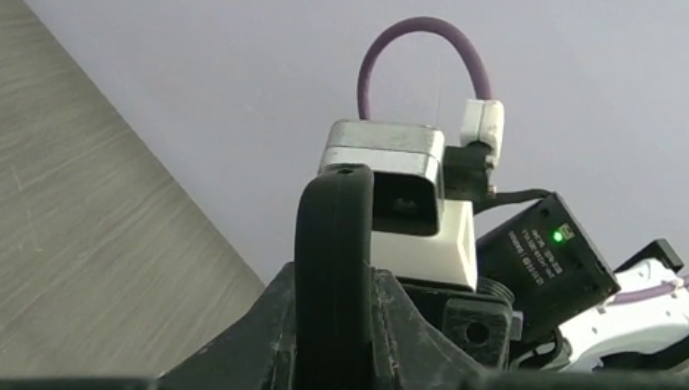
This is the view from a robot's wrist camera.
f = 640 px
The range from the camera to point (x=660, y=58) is 76 centimetres.
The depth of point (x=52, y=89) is 74 centimetres.
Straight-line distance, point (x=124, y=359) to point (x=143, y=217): 20 centimetres.
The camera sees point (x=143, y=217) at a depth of 74 centimetres.
